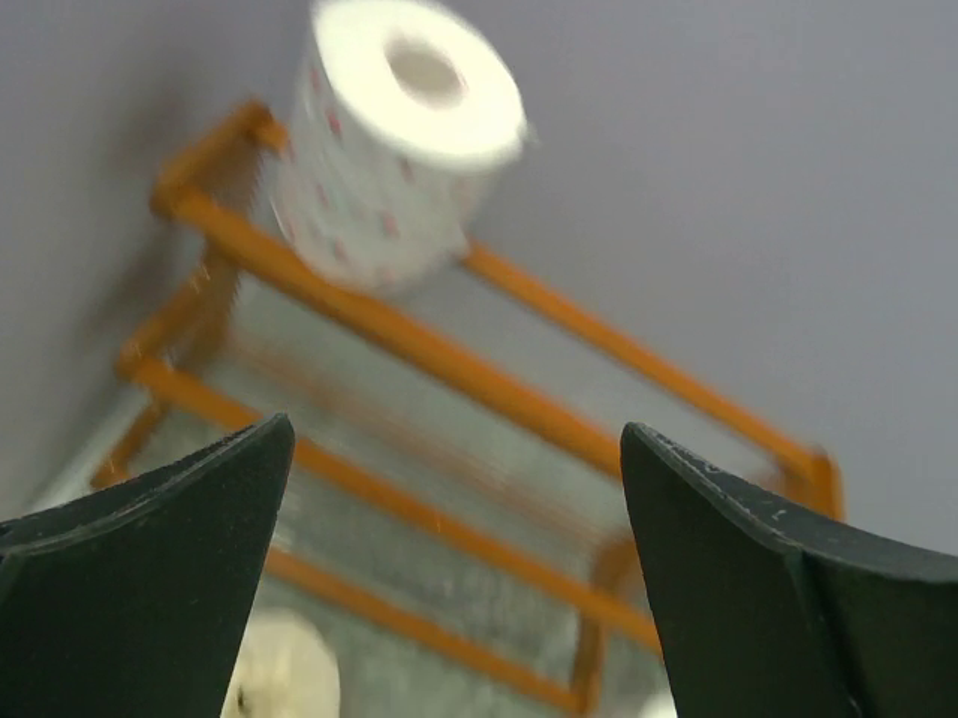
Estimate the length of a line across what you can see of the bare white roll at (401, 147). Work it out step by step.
Actual span ≈ 11.1 cm
Edges: (289, 123), (501, 170)
Apparent span = √((501 - 289)² + (170 - 123)²) = 217 px
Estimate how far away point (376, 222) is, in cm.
29.6
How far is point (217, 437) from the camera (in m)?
0.556
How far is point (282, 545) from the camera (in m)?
0.534
